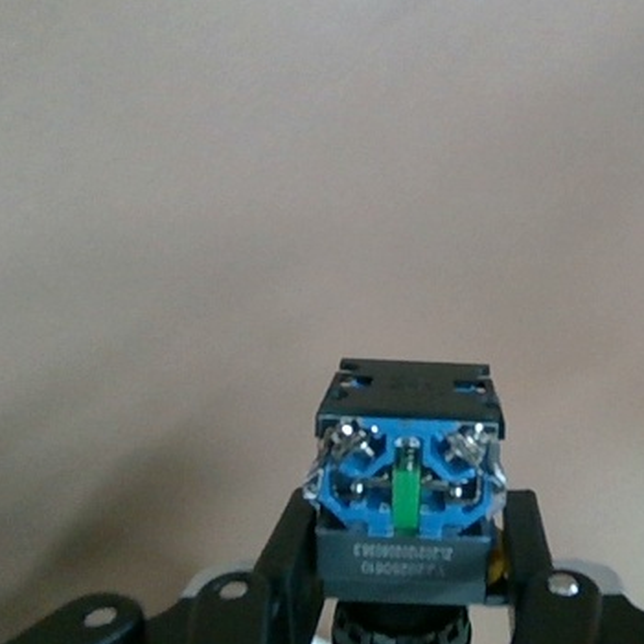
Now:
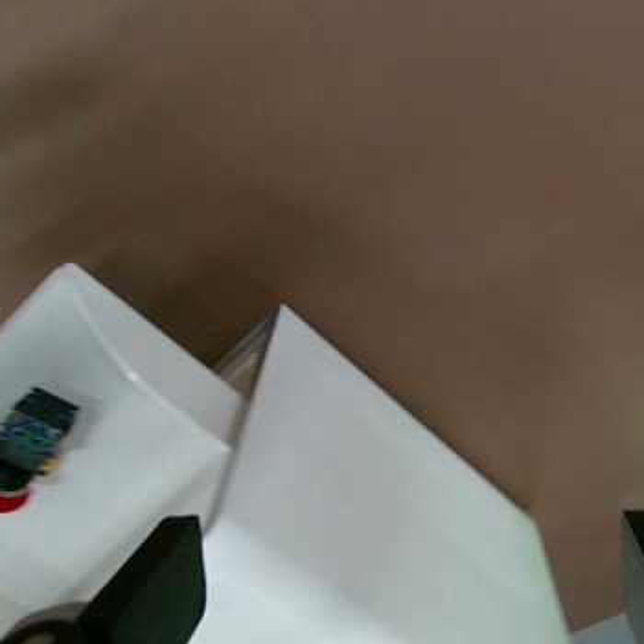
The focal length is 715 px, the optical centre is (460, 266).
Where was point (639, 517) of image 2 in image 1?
on the gripper
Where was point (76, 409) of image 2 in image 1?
out of view
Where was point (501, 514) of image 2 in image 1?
out of view
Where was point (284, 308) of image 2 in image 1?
hidden
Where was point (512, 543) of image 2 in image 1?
out of view
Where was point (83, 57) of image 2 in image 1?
out of view
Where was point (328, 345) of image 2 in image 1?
hidden
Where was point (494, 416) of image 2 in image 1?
out of view
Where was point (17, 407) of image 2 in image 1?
out of view
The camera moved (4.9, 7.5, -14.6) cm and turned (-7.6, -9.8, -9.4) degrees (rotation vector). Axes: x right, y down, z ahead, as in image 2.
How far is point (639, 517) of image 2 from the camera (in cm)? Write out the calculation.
Match in image 1: it moves with the camera, so can't triangulate
Depth by eye ≈ 14.3 cm
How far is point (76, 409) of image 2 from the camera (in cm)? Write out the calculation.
Match in image 1: out of view, so can't triangulate
Depth by eye ≈ 48.4 cm
